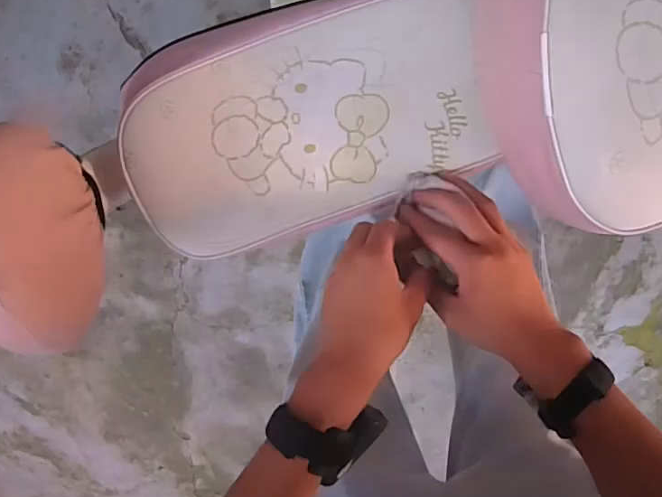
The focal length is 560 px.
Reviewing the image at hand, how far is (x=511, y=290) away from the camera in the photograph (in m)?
0.384

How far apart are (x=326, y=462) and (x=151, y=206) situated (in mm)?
235

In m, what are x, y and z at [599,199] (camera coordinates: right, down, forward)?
(0.176, -0.032, 0.335)

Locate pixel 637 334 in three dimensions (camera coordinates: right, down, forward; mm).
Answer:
(825, 242, 1333)

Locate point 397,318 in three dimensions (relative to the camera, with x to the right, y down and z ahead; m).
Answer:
(0.045, 0.048, 0.379)

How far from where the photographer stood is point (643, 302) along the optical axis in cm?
126.7

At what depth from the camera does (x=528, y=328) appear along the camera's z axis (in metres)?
0.379

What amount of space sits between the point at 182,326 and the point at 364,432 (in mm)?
885

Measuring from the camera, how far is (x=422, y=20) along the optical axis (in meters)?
0.389

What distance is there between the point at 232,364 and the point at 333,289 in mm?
923

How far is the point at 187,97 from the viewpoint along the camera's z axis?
39.6 cm

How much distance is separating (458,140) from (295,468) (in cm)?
27.4

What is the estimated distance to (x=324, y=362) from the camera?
370 millimetres

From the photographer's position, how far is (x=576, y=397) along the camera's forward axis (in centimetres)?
35.0

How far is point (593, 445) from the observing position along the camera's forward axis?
332 mm

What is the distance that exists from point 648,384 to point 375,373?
1403 mm

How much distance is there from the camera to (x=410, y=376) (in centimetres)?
130.1
